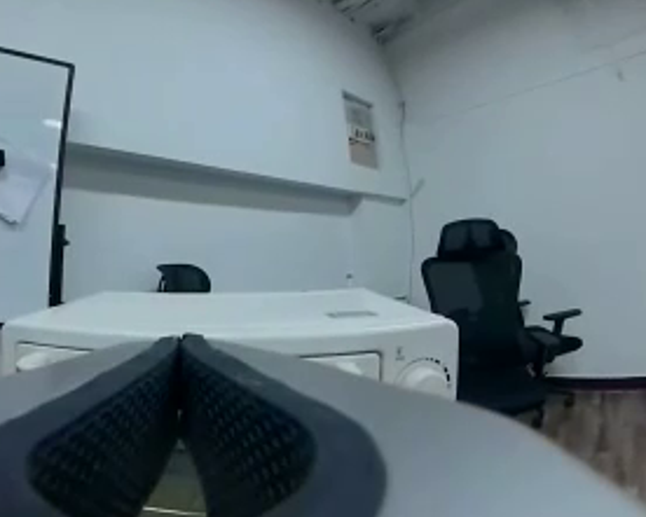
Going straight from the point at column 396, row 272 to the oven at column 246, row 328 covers 2.64 metres.
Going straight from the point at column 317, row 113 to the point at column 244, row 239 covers 0.94 metres.
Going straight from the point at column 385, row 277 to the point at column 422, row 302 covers 0.45 metres.
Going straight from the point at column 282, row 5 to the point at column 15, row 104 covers 1.84 metres.
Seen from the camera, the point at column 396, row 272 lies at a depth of 2.89 metres.
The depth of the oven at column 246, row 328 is 0.33 metres.
